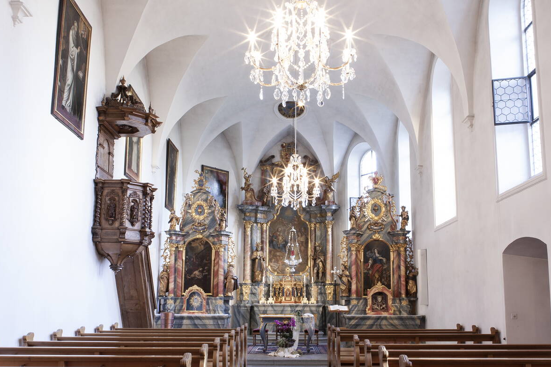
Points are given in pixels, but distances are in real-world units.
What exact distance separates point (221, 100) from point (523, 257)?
10289 millimetres

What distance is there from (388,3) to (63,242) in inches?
301

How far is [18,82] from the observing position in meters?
6.85

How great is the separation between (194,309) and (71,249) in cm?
725

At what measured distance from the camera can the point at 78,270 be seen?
8.80 meters

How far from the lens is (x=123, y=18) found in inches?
410

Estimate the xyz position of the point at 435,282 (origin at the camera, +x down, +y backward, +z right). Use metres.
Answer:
(2.42, -12.94, 3.90)

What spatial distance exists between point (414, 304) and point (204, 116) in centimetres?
845

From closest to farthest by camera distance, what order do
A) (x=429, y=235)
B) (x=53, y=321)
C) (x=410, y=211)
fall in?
(x=53, y=321), (x=429, y=235), (x=410, y=211)

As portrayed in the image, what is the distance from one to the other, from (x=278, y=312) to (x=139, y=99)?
8.41 meters

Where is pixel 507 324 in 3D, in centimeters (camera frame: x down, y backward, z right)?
(233, -876, 385)

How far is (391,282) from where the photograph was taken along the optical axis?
595 inches

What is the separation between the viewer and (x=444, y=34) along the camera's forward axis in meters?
10.6

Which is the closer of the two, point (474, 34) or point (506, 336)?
point (506, 336)

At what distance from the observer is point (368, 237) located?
1550 centimetres

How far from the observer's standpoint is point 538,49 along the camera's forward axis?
8088mm

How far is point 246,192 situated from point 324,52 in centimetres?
1209

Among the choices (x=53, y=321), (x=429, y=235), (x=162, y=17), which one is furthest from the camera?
(x=429, y=235)

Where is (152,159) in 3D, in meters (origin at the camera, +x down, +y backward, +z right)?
(-0.61, -14.15, -3.16)

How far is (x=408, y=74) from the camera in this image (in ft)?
43.8

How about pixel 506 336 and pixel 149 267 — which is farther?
pixel 149 267

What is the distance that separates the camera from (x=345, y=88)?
51.6 ft

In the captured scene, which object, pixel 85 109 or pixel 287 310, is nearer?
pixel 85 109
